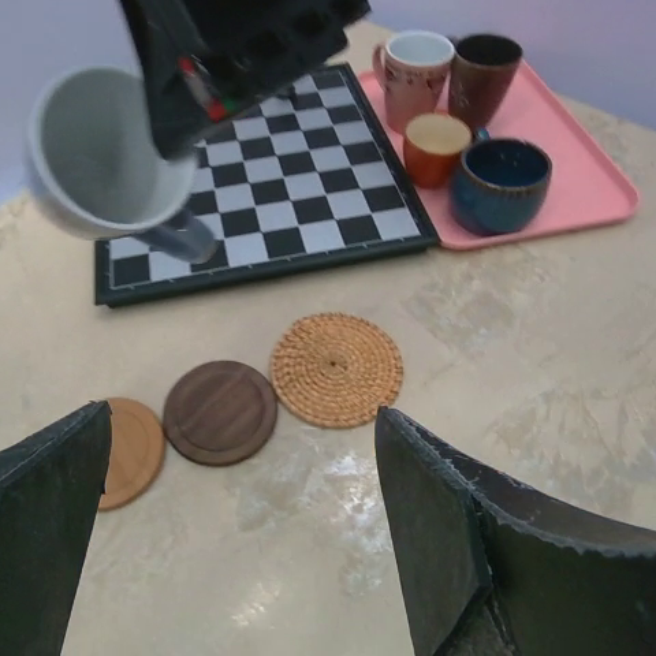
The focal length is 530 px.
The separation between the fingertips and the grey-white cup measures 16.7 centimeters.
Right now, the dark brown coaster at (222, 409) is 27.3 centimeters from the gripper tips.
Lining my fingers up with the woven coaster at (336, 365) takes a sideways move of 6.3 centimeters to the right.
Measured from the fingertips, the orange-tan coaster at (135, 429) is 28.4 centimeters away.
